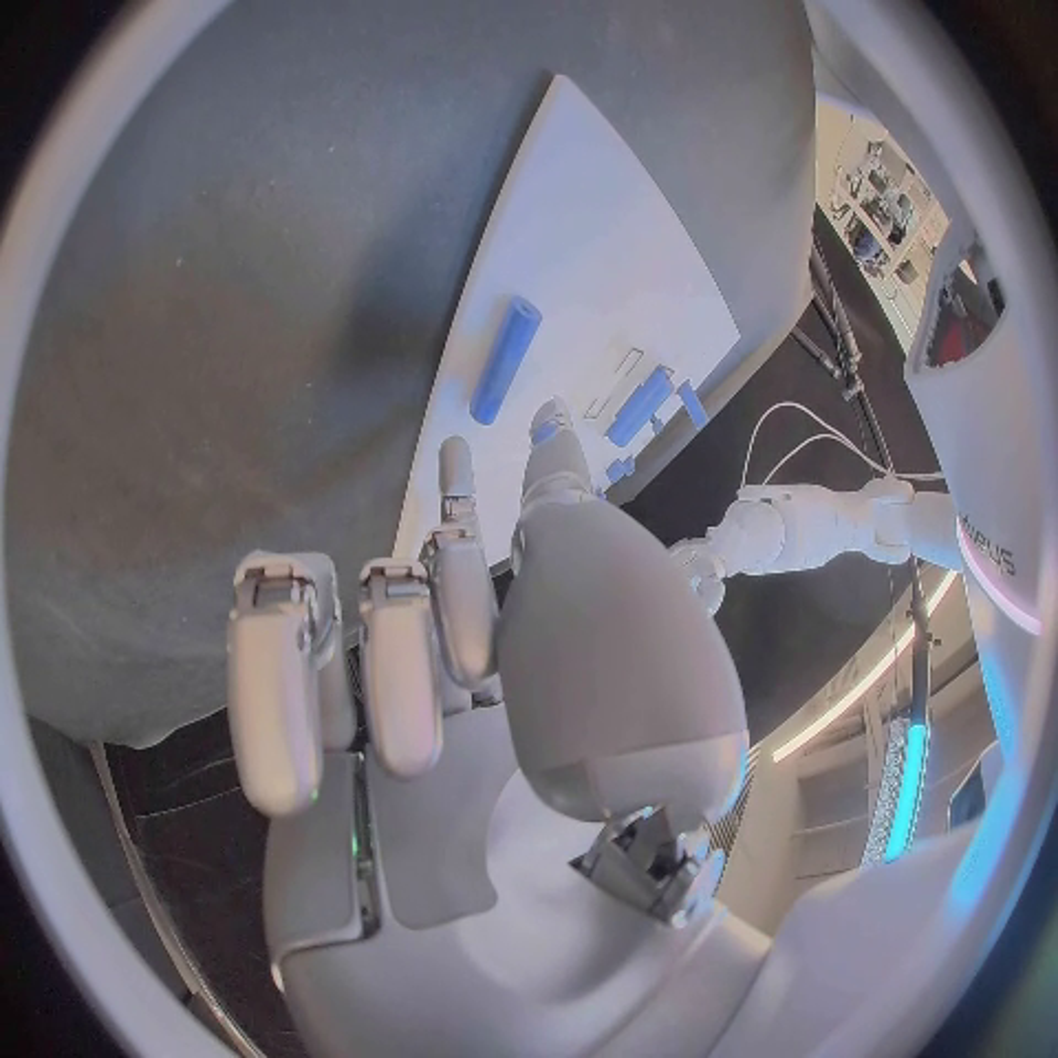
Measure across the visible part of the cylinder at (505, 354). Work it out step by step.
Physical size ≈ 4.8 cm
Edges: (476, 417), (529, 303)
Size in pixels = √((529 - 476)² + (417 - 303)²) = 126 px
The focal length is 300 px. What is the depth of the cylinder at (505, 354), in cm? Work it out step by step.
Distance = focal length · physical size / size in pixels = 300 · 4.8 / 126 = 11.4 cm
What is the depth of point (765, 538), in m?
0.36
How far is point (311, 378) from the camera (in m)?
0.09
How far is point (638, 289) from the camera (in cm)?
14.4
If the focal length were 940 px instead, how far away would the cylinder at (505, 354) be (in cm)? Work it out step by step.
Distance = focal length · physical size / size in pixels = 940 · 4.8 / 126 = 35.8 cm
